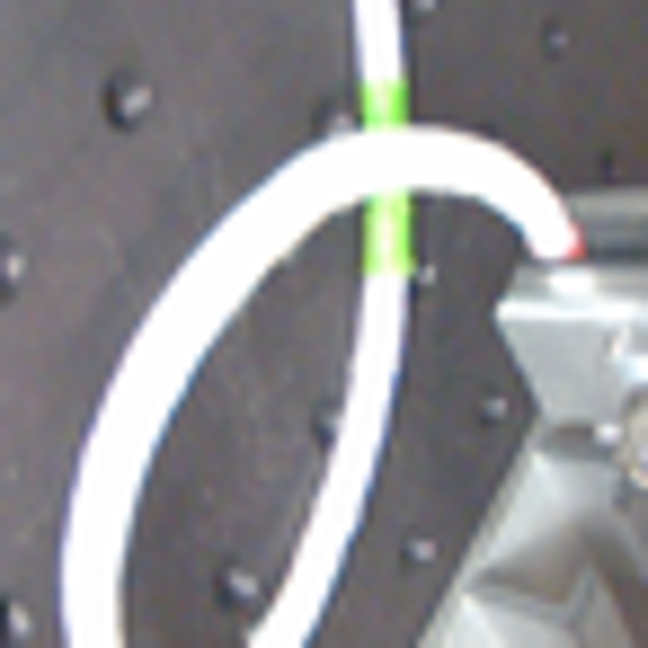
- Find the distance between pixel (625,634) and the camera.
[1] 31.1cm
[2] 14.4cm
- 2
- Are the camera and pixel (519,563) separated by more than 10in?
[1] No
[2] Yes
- 1
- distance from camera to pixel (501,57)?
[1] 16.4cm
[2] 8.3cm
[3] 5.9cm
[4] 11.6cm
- 1
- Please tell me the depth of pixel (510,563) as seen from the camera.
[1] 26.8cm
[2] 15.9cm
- 2
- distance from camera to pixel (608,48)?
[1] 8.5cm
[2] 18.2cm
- 2
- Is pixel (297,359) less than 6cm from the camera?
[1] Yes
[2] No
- 2
